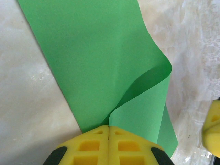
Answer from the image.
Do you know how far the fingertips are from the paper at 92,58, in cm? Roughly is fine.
5 centimetres.

